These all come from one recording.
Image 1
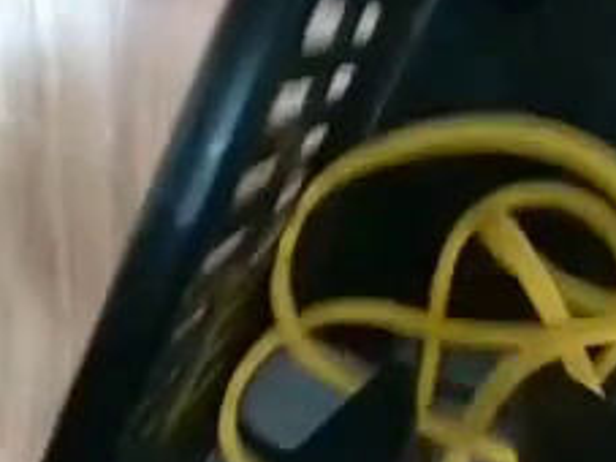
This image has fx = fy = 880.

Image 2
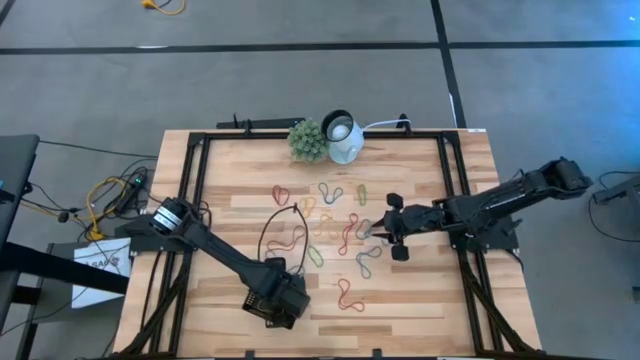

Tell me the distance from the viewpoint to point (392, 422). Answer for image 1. Close to 0.086 m.
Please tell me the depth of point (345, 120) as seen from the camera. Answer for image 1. Roughly 0.101 m from the viewpoint.
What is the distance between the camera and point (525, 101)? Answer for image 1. 0.108 m or so.
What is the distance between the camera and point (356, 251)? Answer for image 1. I'd say 0.113 m.
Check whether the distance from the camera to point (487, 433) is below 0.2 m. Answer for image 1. yes
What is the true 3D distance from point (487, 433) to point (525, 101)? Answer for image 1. About 0.044 m apart.
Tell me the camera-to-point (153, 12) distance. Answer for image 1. Depth: 0.111 m.
